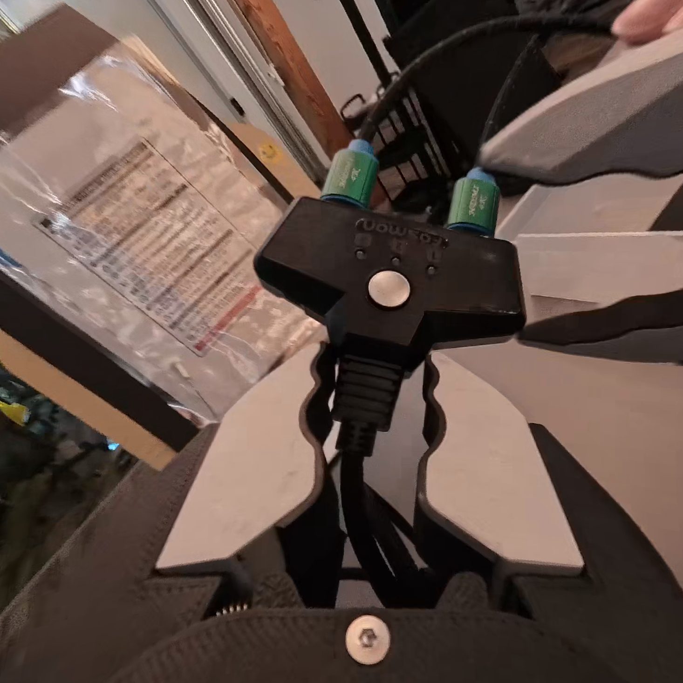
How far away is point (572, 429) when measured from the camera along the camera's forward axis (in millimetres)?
319

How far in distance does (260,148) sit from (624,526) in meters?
0.47

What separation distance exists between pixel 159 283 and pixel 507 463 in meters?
0.40

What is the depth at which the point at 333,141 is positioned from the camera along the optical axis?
2.92 metres

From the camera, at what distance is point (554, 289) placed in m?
0.43

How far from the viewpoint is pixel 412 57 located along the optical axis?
2.866 ft

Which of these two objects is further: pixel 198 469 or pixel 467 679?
pixel 198 469

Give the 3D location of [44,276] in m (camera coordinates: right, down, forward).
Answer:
(-0.259, -0.054, 0.373)

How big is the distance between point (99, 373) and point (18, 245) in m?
0.12

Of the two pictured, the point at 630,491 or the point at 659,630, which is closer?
the point at 659,630

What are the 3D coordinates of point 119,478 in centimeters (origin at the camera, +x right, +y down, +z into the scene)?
(-150.1, 96.7, 267.9)

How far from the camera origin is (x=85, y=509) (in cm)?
265.6

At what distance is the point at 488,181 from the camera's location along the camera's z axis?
0.15 metres

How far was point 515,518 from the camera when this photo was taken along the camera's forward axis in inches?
2.50

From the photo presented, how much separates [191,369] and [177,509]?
0.35 m

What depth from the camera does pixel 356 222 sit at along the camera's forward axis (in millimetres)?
137

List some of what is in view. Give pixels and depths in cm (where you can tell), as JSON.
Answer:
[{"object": "black hdmi switch", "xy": [390, 277], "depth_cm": 12.8}, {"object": "clear plastic-wrapped box", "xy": [126, 202]}, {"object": "white table", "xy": [659, 488], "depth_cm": 24.9}]
